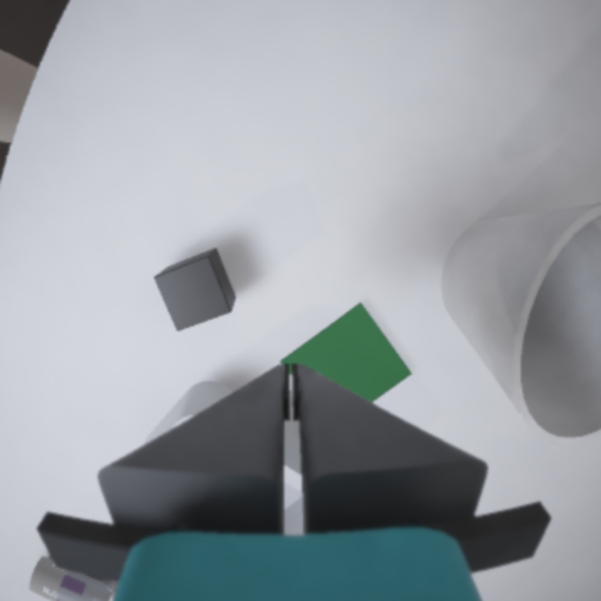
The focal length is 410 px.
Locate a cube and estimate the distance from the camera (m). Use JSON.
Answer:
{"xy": [196, 290], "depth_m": 0.165}

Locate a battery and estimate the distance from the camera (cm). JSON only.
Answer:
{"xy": [71, 590], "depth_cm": 21.5}

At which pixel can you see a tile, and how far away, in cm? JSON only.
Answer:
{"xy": [354, 355], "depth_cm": 20.3}

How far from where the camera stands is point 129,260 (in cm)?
18.4

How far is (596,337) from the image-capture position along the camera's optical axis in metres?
0.16

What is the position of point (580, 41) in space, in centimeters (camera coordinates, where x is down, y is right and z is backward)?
(-15.1, 16.8, -16.8)

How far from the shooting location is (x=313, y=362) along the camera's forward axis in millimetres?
202

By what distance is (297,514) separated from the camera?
0.21 meters

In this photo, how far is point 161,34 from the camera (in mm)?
157

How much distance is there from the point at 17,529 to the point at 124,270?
0.780 feet

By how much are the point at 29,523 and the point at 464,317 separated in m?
0.32

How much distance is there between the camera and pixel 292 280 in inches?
7.59

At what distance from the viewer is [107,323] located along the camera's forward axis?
192mm

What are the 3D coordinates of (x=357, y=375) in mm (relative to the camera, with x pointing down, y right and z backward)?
(39, 29, -206)

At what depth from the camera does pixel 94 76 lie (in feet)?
0.52
